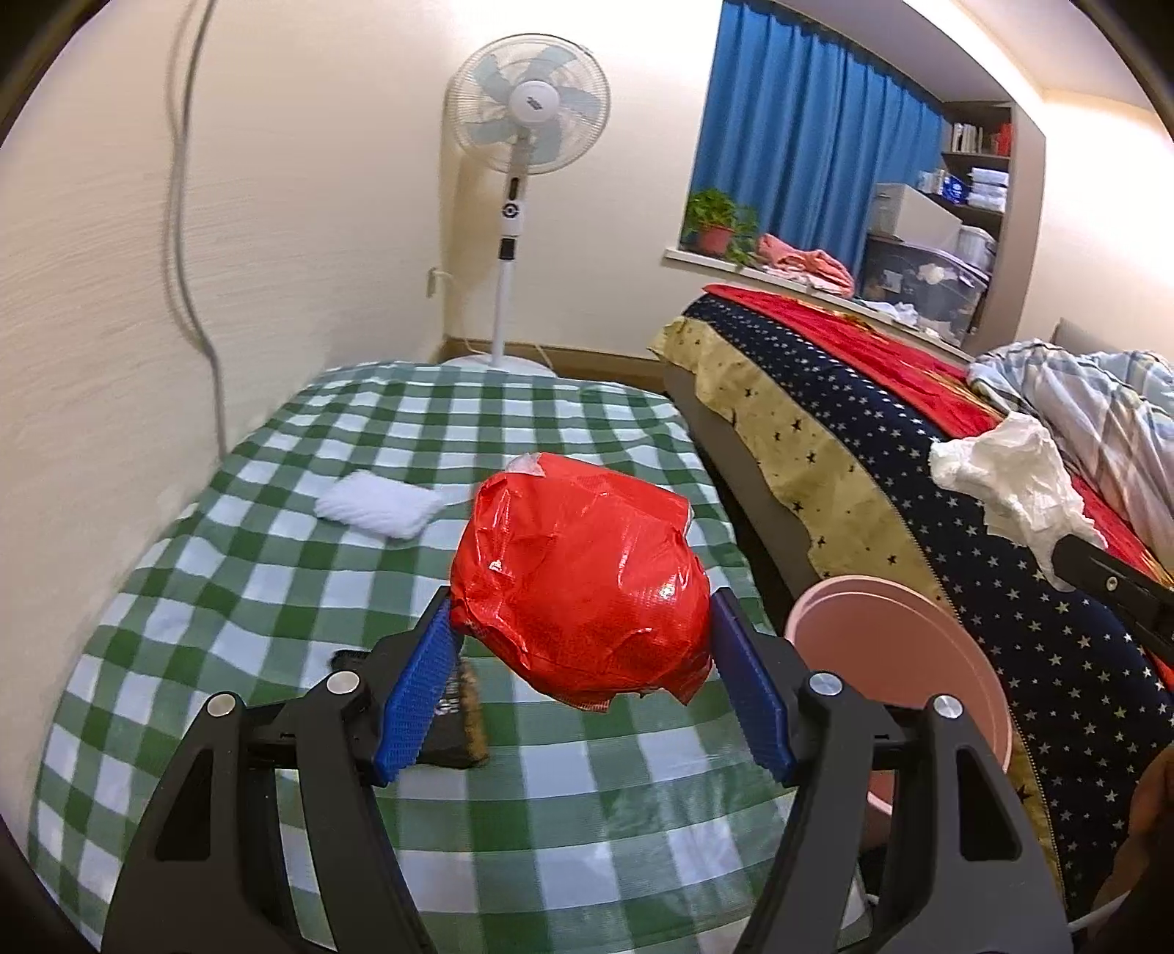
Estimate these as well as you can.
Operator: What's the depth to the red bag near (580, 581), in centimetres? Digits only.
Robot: 10.8
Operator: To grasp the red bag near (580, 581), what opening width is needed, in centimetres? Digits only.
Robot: 6.7
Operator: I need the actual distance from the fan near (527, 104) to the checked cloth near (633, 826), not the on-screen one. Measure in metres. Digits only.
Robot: 1.301
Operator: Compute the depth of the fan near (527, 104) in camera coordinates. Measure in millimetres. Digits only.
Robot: 839
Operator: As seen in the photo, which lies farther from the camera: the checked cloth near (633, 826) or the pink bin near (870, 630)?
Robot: pink bin
